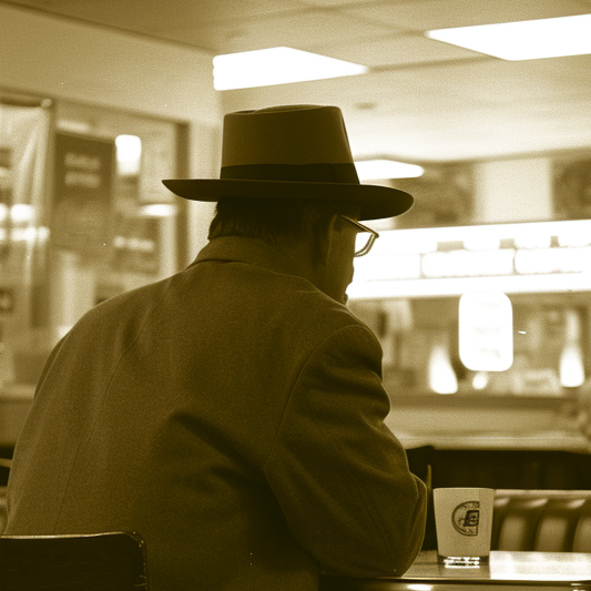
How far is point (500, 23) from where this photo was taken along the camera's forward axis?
724 centimetres

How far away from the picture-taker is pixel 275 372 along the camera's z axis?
2215 millimetres

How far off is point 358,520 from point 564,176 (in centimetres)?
902

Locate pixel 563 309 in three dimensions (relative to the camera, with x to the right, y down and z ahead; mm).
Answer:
(1800, 95, 11009)

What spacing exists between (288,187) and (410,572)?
0.60 metres

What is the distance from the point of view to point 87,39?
7.33 m

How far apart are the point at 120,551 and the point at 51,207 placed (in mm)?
5341

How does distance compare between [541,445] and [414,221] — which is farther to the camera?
[414,221]

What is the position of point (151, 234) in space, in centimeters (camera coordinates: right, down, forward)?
(-67, -28, 778)

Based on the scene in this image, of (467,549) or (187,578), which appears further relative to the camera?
(467,549)

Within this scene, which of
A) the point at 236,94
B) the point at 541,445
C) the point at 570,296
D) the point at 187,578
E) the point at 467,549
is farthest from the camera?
the point at 570,296

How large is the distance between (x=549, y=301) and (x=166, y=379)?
355 inches

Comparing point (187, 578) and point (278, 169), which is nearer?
point (187, 578)

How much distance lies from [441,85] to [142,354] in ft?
21.7

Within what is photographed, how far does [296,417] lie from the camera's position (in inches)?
87.0

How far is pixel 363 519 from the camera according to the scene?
86.9 inches

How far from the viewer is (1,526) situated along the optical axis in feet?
13.0

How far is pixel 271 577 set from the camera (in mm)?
2243

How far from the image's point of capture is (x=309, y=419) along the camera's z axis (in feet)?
7.26

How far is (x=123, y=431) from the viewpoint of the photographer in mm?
2227

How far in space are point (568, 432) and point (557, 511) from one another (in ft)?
21.6

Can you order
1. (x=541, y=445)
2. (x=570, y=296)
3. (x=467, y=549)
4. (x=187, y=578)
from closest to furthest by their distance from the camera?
(x=187, y=578) → (x=467, y=549) → (x=541, y=445) → (x=570, y=296)

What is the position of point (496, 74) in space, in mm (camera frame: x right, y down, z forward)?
(1015, -1115, 8357)
